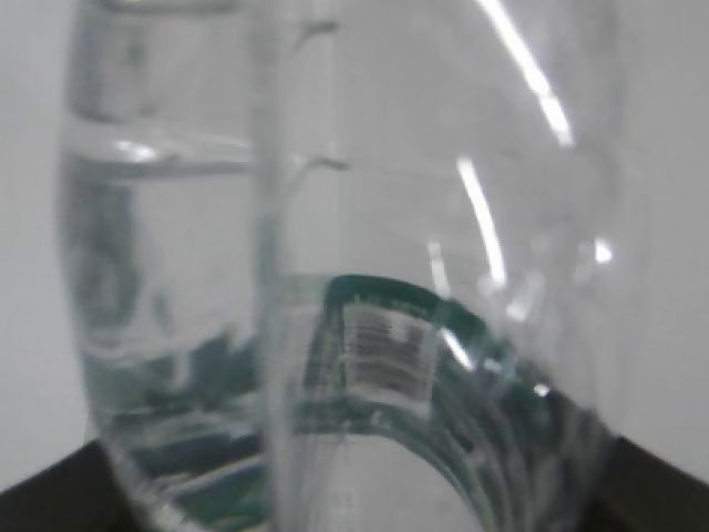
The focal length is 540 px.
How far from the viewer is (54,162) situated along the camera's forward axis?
392 millimetres

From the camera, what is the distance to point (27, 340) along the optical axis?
0.370 meters

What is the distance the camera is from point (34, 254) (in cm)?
37.8

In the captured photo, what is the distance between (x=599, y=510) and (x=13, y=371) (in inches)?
15.36

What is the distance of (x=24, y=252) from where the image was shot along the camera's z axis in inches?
14.47

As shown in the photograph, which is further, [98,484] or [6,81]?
[6,81]

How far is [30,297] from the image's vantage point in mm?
374

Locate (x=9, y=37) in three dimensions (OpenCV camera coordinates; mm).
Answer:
(-221, -133, 348)

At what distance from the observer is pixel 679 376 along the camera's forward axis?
1.056 feet

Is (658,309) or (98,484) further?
(658,309)

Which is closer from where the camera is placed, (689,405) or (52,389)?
(689,405)

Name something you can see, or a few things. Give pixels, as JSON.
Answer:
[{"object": "bottle", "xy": [334, 278]}]

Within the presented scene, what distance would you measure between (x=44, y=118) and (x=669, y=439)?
0.458 meters

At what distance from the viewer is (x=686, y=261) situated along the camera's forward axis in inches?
12.82

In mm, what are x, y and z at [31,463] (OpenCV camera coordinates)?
(-223, 149, 375)

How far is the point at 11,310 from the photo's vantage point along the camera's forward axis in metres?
0.353

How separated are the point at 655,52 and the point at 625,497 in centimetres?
35.3

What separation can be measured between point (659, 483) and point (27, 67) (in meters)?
0.423
